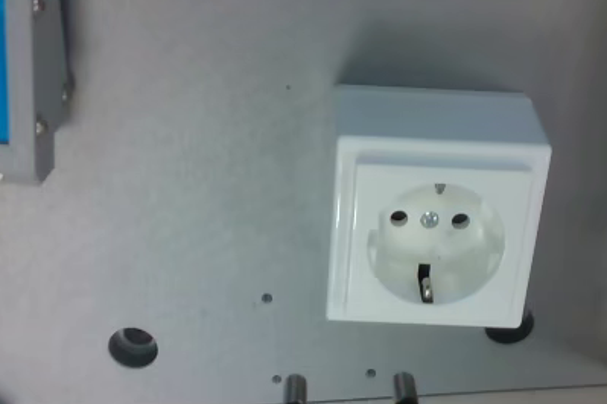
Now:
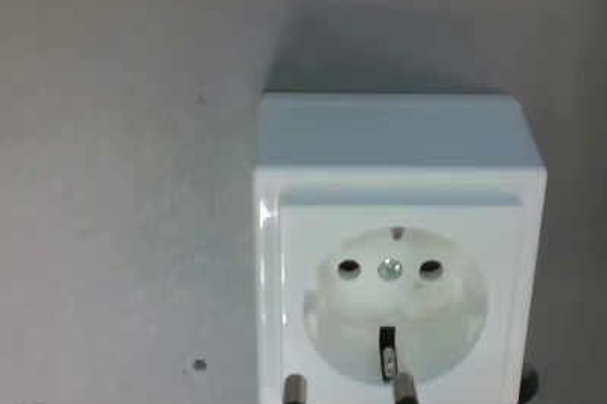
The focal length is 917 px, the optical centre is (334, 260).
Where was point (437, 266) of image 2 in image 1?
[465, 218]
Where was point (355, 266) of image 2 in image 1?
[403, 216]
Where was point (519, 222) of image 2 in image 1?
[529, 187]
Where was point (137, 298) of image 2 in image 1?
[224, 241]
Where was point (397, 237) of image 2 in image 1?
[440, 192]
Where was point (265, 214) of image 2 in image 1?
[343, 172]
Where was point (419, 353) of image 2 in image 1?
[448, 283]
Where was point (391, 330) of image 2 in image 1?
[427, 266]
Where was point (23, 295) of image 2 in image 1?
[135, 235]
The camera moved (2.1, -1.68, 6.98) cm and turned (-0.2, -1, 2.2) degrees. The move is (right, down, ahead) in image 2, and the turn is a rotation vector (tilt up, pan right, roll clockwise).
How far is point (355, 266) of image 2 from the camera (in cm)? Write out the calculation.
Match in image 1: (403, 216)
Lens distortion: small
Corrected for the turn = (403, 216) rotated by (0.2, 1, -2.2) degrees = (417, 210)
Disparity in x = 417 - 355 = 62 px
Pixels from centre = 417 - 334 = 83 px
Depth = (focal length * move right - pixels from centre * move ahead) / disparity = (917 * 2.1 - 83 * 6.98) / 62 = (1925.7 - 579.34) / 62 = 1346.36 / 62 = 21.7 cm
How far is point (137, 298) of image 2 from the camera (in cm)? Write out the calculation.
Match in image 1: (224, 241)
Lens distortion: small
Corrected for the turn = (224, 241) rotated by (0.2, 1, -2.2) degrees = (239, 242)
Disparity in x = 239 - 137 = 102 px
Pixels from centre = 239 - 334 = -95 px
Depth = (focal length * move right - pixels from centre * move ahead) / disparity = (917 * 2.1 - (-95) * 6.98) / 102 = (1925.7 - (-663.1)) / 102 = 2588.8 / 102 = 25.4 cm
